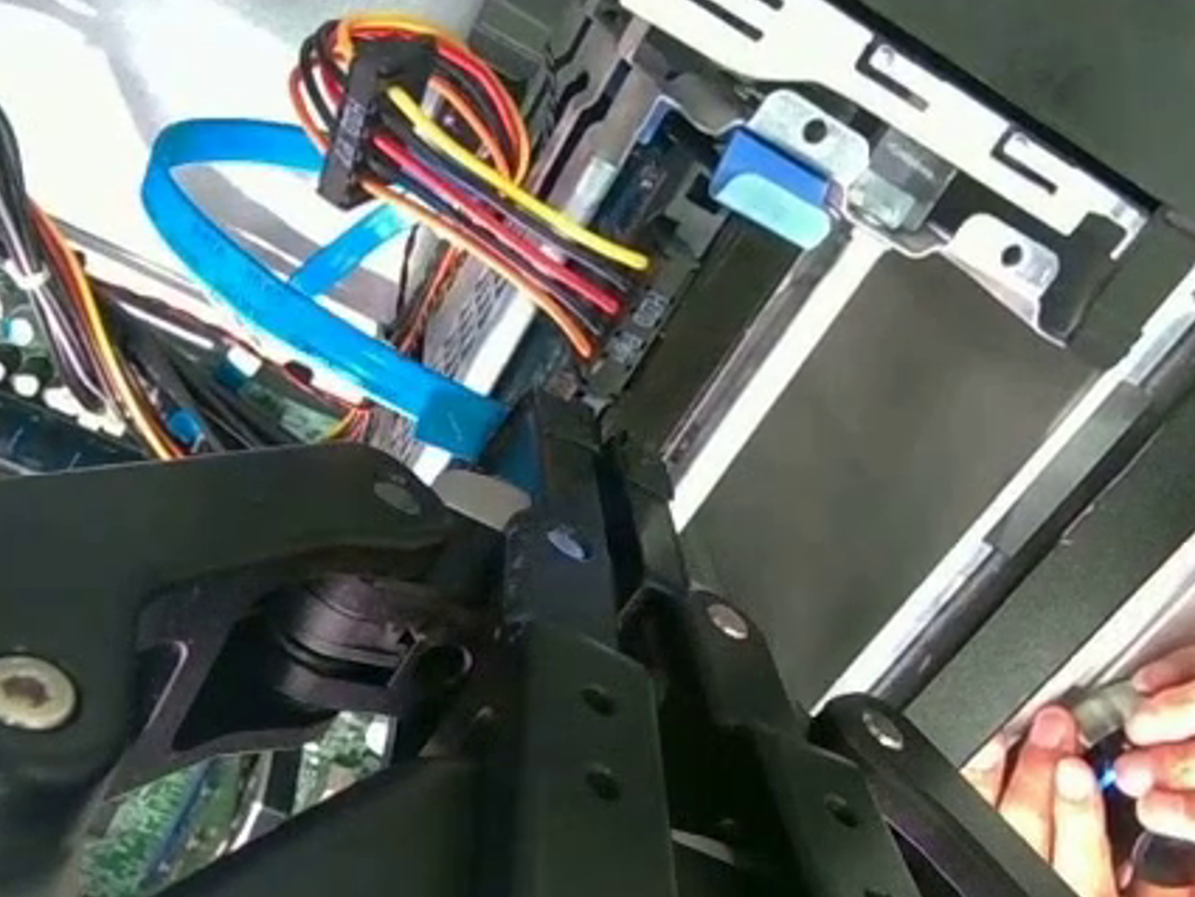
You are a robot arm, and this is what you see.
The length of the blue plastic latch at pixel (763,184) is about 1.7 centimetres.
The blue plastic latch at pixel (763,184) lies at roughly 15.0 centimetres from the camera.
